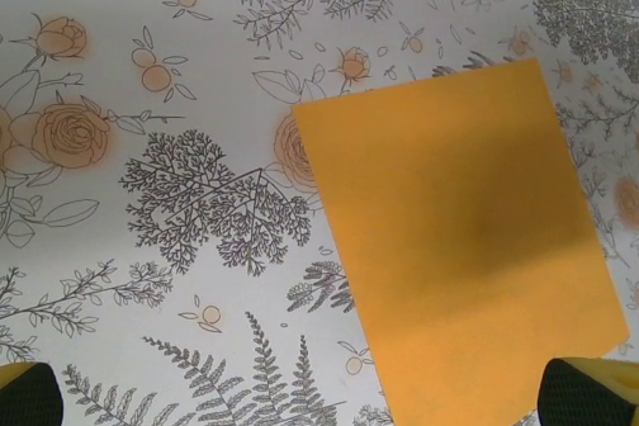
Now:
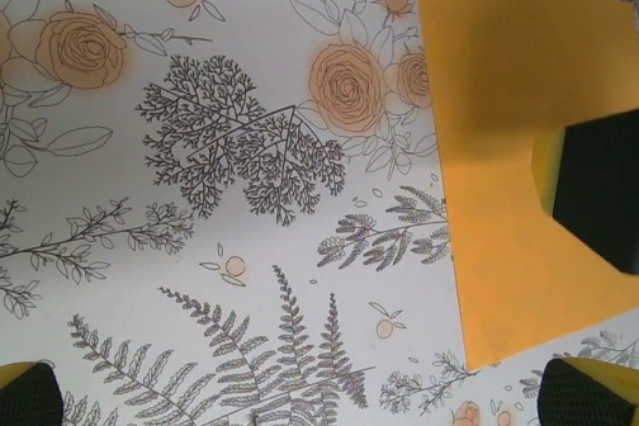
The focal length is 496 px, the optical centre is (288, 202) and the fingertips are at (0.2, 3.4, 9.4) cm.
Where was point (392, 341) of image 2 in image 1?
[362, 377]
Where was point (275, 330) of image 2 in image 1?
[250, 370]
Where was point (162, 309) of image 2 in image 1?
[146, 356]
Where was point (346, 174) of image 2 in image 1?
[312, 226]
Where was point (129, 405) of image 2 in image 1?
out of view
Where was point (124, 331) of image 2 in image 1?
[112, 377]
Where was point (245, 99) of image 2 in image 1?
[216, 166]
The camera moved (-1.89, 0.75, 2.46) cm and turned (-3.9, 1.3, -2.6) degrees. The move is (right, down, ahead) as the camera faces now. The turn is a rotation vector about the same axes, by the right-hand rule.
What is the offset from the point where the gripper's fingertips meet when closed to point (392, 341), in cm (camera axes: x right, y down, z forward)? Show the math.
Match in image 1: (362, 377)
Lens distortion: small
Without the rotation = (362, 377) rotated by (3.9, -1.3, 2.6) degrees = (342, 342)
Parallax in x = 342 - 392 = -50 px
Pixels from centre = 342 - 288 = 54 px
Depth = (focal length * move right - pixels from centre * move ahead) / parallax = (496 * (-1.89) - 54 * 2.46) / (-50) = (-937.44 - 132.84) / (-50) = -1070.28 / (-50) = 21.4 cm
Right of the camera = (x - centre x) * depth / focal length = (392 - 288) * 21.4 / 496 = 4.5 cm
Down from the camera = (y - centre y) * depth / focal length = (341 - 202) * 21.4 / 496 = 6.0 cm
Offset = (right, down, depth) - fingertips = (4.5, 6.0, 21.4) - (0.2, 3.4, 9.4) = (4.3, 2.6, 12.0) cm
If I closed now, would that point be between the fingertips? no
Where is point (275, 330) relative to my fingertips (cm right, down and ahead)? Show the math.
Match in image 1: (250, 370)
Lens distortion: small
Without the rotation = (250, 370) rotated by (3.9, -1.3, 2.6) degrees = (233, 331)
Parallax in x = 233 - 275 = -42 px
Pixels from centre = 233 - 288 = -55 px
Depth = (focal length * move right - pixels from centre * move ahead) / parallax = (496 * (-1.89) - (-55) * 2.46) / (-42) = (-937.44 - (-135.3)) / (-42) = -802.14 / (-42) = 19.1 cm
Right of the camera = (x - centre x) * depth / focal length = (275 - 288) * 19.1 / 496 = -0.5 cm
Down from the camera = (y - centre y) * depth / focal length = (330 - 202) * 19.1 / 496 = 4.9 cm
Offset = (right, down, depth) - fingertips = (-0.5, 4.9, 19.1) - (0.2, 3.4, 9.4) = (-0.7, 1.5, 9.7) cm
If I closed now, would that point be between the fingertips? no
